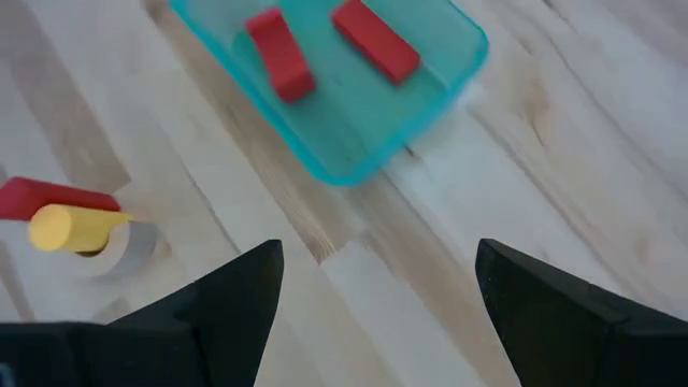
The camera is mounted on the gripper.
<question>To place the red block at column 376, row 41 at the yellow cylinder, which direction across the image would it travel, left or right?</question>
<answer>left</answer>
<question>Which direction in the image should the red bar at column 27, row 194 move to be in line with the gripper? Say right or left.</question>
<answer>right</answer>
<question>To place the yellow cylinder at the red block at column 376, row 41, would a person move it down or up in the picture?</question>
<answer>up</answer>
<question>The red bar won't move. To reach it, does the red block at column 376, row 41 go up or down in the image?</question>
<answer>down</answer>
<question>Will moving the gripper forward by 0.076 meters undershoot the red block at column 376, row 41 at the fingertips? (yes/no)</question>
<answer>yes</answer>
